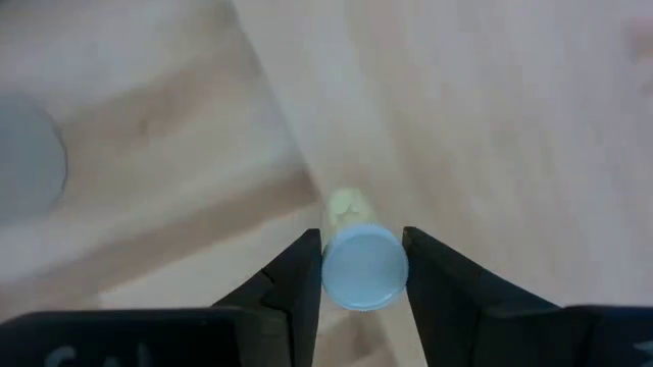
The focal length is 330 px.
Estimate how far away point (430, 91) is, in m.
0.193
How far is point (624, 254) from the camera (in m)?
0.201
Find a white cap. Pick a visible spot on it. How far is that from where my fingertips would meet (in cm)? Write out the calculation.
Where the fingertips would meet: pixel (360, 244), depth ≈ 11.0 cm
White cap: pixel (365, 260), depth ≈ 9.6 cm
Ahead = object depth - fingertip depth = 9.6 - 11.0 = -1.4 cm
Right of the fingertips ≈ 0.0 cm
Down from the fingertips ≈ 0.2 cm
Total distance = √(ahead² + right² + down²) = √((-1.4)² + 0.0² + 0.2²) = 1.4 cm
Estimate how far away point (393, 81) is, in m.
0.193
